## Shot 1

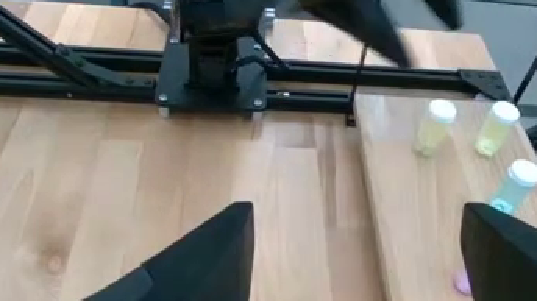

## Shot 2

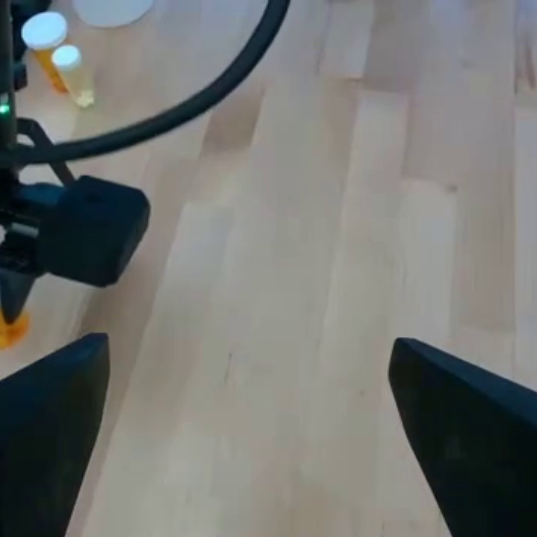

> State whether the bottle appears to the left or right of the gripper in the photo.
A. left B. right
A. left
